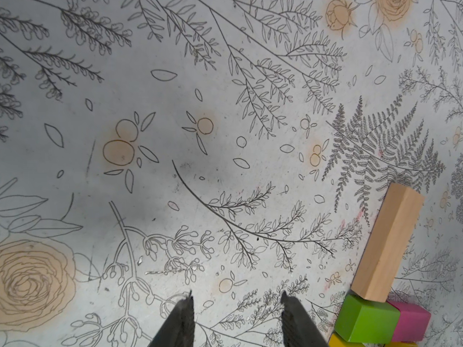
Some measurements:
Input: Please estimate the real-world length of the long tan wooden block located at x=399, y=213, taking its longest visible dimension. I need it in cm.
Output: 8.7 centimeters
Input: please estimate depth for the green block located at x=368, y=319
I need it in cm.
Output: 19.2 centimeters
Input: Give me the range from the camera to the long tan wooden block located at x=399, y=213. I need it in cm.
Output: 18.7 centimeters
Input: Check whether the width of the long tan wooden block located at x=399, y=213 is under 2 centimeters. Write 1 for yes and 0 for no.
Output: 0
